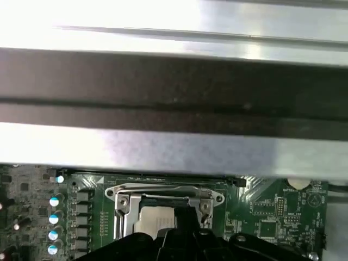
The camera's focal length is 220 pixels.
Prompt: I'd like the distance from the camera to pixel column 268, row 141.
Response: Approx. 112 mm

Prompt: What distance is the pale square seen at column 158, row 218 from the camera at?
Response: Approx. 179 mm

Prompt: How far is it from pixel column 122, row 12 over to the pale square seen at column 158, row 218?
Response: Approx. 189 mm

